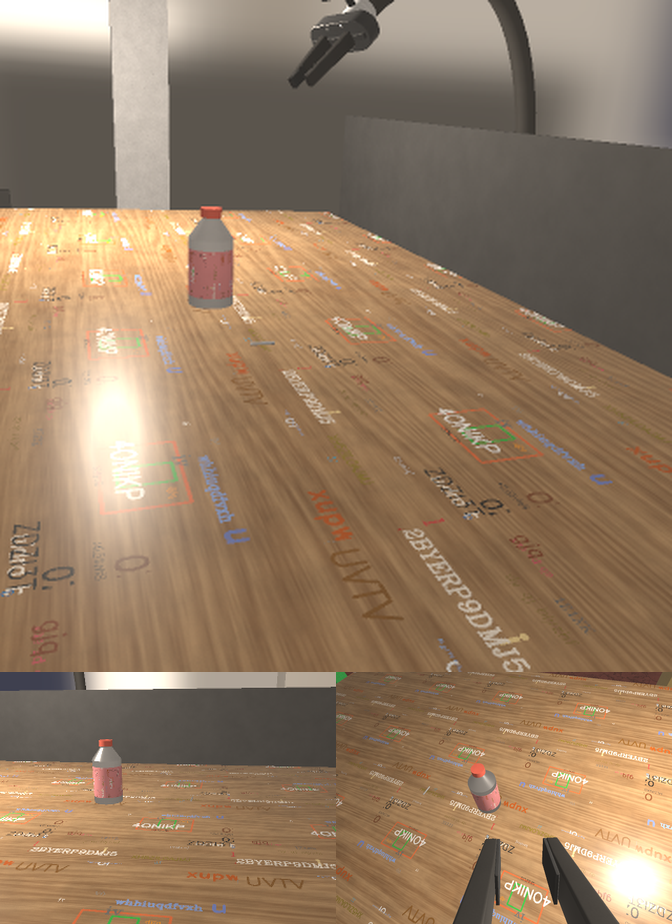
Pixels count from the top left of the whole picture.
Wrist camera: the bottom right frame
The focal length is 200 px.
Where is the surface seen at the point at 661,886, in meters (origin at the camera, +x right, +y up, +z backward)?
(0.311, -0.174, -0.404)

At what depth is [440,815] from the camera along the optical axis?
551mm

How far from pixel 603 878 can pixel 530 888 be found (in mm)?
152

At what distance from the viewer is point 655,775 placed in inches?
21.34

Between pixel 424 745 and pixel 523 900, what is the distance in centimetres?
58.3

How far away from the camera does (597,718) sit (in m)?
0.69

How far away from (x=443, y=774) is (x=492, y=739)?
20.0 centimetres

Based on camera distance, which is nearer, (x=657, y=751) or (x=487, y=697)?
(x=657, y=751)

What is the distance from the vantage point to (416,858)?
0.49 metres

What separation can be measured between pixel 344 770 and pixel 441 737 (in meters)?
0.34

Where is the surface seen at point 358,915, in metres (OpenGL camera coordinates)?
(-0.311, -0.253, -0.438)

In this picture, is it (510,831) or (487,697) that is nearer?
(510,831)

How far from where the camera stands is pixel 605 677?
230.5 centimetres

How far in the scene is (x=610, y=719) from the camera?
0.68 meters

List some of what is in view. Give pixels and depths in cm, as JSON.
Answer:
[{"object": "bottle", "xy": [484, 789], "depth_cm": 45.2}]

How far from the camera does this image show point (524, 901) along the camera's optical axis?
0.42 metres

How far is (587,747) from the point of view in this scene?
2.046ft
